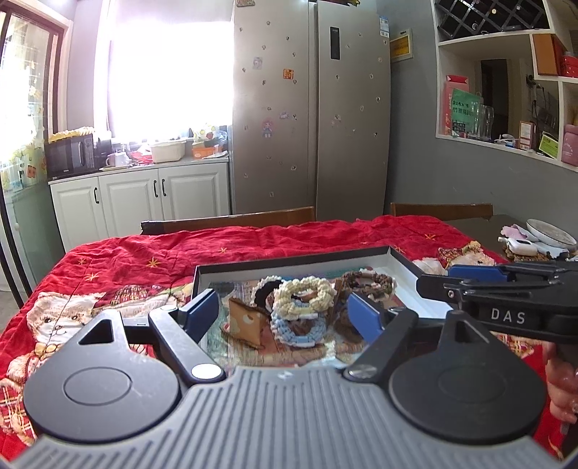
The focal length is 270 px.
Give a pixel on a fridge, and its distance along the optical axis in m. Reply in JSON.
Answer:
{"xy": [310, 108], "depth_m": 1.301}

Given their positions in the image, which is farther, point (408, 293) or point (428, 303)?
point (408, 293)

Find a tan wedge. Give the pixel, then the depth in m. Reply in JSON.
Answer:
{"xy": [245, 320], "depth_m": 0.271}

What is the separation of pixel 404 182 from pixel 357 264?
124.7 centimetres

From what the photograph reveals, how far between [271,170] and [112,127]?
1.48 m

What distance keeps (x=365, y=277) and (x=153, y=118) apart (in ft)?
6.87

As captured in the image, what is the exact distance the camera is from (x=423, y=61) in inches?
44.56

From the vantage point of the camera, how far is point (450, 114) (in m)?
1.05

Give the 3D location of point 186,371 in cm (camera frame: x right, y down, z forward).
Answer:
(-2.6, 3.7, 6.0)

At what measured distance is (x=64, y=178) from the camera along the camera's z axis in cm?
139.2

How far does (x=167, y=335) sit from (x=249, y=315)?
0.21 m

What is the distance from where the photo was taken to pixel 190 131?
1840mm

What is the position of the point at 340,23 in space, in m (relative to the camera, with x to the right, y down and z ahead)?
(0.305, -1.145, 1.150)

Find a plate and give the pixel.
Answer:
(549,232)

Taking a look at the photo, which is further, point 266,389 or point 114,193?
point 114,193

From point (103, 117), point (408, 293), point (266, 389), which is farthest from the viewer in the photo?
point (103, 117)

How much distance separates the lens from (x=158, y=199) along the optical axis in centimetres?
161.6

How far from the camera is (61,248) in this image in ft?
5.20

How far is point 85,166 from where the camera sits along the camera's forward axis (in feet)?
4.61

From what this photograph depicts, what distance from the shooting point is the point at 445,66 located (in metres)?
1.02
